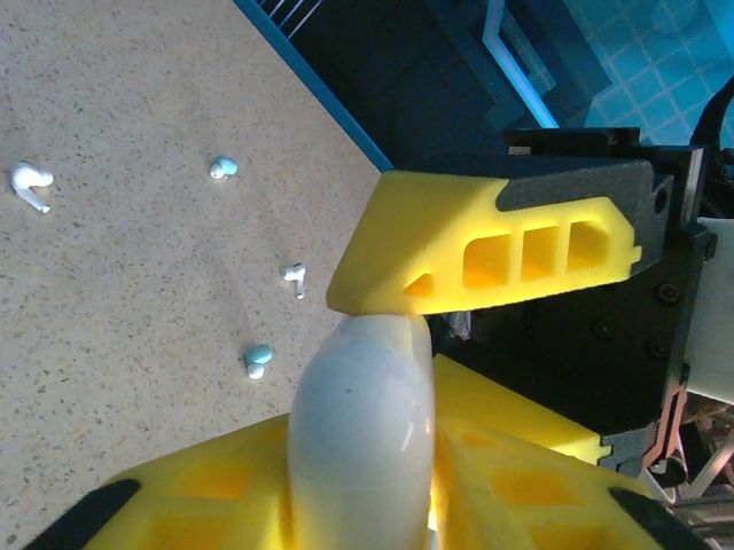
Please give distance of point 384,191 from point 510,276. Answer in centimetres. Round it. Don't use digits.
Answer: Three centimetres.
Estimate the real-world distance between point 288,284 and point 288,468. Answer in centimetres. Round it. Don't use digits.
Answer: Thirty-five centimetres.
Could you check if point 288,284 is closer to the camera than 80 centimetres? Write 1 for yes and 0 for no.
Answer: 1
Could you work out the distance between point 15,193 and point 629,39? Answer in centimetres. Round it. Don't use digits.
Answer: Sixty-three centimetres.
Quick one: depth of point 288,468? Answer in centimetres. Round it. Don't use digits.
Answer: Six centimetres.
